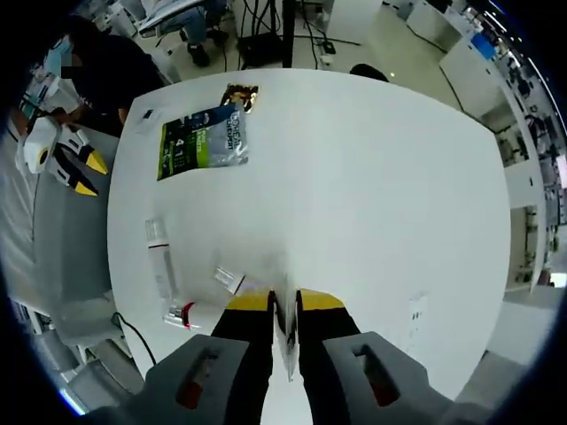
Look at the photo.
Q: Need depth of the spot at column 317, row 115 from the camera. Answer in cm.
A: The range from the camera to the spot at column 317, row 115 is 27.5cm.
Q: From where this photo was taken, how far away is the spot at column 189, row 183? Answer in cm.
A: The camera sees the spot at column 189, row 183 at a depth of 25.6cm.
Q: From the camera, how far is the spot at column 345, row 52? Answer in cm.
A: The depth of the spot at column 345, row 52 is 116.1cm.
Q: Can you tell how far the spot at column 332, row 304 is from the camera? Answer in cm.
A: The spot at column 332, row 304 lies at roughly 8.3cm from the camera.
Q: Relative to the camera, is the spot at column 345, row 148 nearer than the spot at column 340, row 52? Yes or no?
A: Yes
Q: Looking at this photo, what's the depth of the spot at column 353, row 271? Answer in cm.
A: The range from the camera to the spot at column 353, row 271 is 24.8cm.
